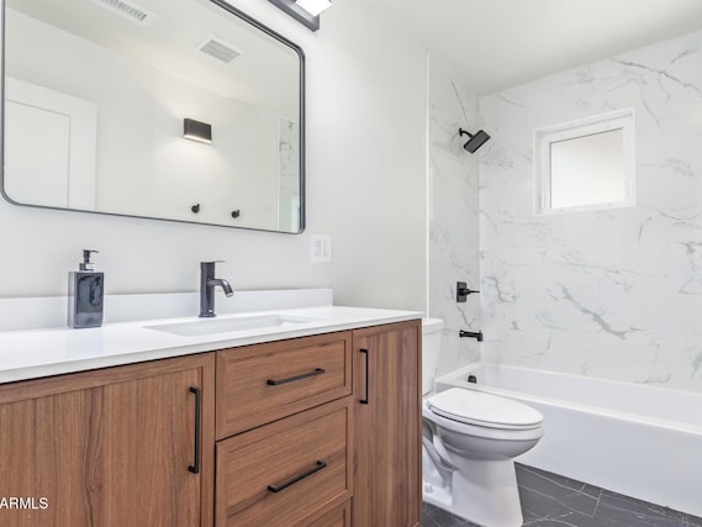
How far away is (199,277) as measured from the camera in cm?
131

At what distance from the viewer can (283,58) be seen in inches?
62.6

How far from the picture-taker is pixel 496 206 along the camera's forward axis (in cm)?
292

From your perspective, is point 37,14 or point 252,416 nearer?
point 252,416

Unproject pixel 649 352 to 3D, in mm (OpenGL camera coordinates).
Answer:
(1736, -516, -2305)

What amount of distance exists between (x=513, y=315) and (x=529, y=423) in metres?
1.39

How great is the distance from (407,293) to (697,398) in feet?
5.39

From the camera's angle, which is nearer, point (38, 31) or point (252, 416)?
point (252, 416)

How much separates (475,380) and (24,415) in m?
2.46

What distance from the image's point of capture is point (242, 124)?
1.46 m

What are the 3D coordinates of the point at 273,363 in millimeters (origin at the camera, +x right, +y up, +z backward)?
(-173, -223, -896)

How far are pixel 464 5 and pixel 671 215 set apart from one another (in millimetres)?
1638

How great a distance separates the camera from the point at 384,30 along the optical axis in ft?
6.95

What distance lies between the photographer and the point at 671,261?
2.25 meters

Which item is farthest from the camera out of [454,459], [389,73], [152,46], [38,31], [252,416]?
[389,73]

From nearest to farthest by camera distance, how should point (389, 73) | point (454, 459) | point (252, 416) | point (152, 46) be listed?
point (252, 416) → point (152, 46) → point (454, 459) → point (389, 73)

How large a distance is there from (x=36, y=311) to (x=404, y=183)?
1.73m

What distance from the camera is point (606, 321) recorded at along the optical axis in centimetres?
245

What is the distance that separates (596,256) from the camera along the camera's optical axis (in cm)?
249

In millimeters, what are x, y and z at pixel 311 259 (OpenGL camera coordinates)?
(-165, 16, -1681)

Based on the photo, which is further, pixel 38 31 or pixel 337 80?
pixel 337 80

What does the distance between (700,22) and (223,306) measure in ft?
9.29

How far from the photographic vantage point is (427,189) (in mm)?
2419
